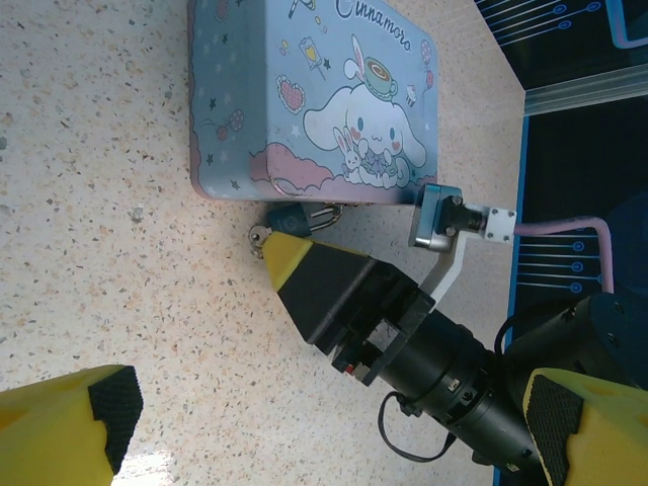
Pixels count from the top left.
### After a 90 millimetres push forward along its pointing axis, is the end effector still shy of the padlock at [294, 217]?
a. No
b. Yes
b

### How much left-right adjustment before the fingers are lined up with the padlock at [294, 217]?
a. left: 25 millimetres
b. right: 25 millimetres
a

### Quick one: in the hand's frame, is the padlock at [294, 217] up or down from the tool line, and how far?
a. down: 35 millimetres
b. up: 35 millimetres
a

